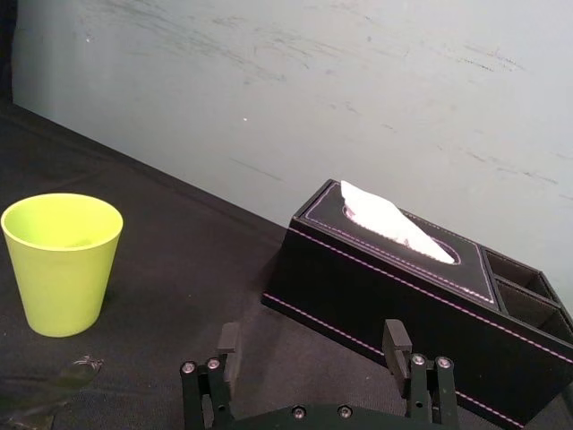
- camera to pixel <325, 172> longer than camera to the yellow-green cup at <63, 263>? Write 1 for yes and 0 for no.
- 1
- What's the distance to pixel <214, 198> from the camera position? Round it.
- 0.47 meters
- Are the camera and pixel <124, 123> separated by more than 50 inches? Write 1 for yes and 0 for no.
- 0
